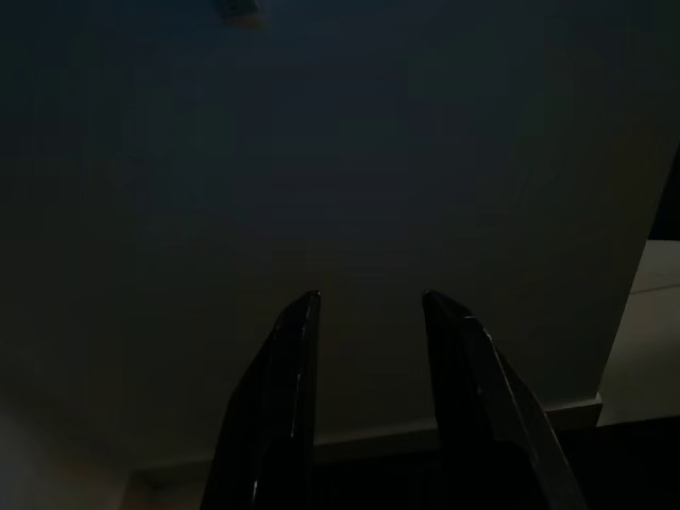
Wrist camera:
The spot at (103, 438) closer than the spot at (487, 406)? (yes/no)
no
Depth estimate for the spot at (563, 397), please.
~77.0 cm
closest to cam between the spot at (486, 388) and the spot at (79, 437)?
the spot at (486, 388)
how far away is the spot at (103, 438) from the spot at (596, 384)
~89.9 cm
Check which of the spot at (495, 408) and the spot at (596, 384) is farther from the camera.
the spot at (596, 384)
How far do you reckon the spot at (563, 397) is from the spot at (487, 406)?
~82.2 cm
Report the point-to-point distance between the spot at (79, 437) and the spot at (495, 408).
~93.1 cm
